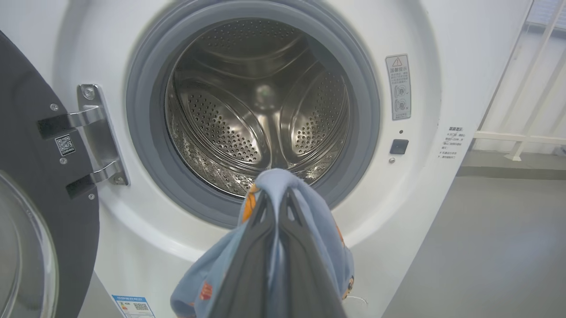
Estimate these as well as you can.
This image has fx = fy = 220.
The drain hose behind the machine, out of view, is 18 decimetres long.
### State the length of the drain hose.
The drain hose is 18 decimetres long.

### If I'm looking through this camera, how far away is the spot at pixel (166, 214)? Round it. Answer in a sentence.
From where the picture was taken, the spot at pixel (166, 214) is about 34 cm away.

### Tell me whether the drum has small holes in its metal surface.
Yes, the metal drum has many small holes in it.

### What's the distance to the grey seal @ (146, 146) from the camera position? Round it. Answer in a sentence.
The distance from the camera to the grey seal @ (146, 146) is 29 cm.

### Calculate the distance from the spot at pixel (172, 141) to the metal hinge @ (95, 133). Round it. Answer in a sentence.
The real-world distance between the spot at pixel (172, 141) and the metal hinge @ (95, 133) is approximately 10 cm.

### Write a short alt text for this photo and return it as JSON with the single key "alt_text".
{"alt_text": "A gripper holding a light blue patterned cloth in front of an open front-loading washing machine."}

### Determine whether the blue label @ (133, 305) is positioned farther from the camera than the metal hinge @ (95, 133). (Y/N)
Y.

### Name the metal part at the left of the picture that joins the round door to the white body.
It is a metal hinge.

